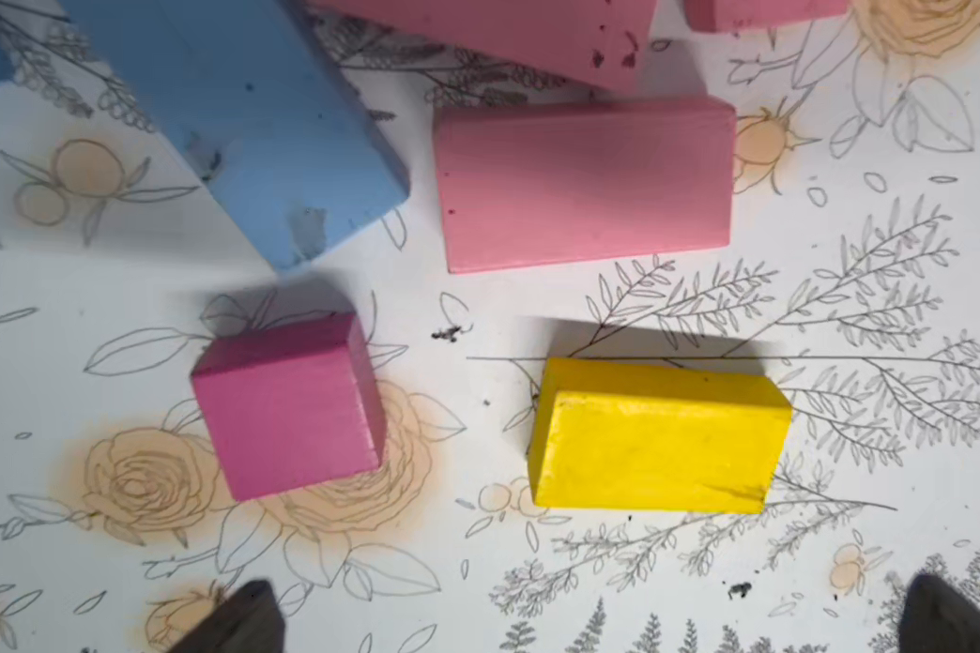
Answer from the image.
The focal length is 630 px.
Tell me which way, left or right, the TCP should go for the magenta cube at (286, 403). left
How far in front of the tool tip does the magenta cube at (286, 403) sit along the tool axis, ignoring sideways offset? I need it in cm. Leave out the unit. 3.8
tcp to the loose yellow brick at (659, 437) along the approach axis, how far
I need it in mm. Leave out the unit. 51
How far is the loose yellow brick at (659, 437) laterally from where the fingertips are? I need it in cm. right: 1.8
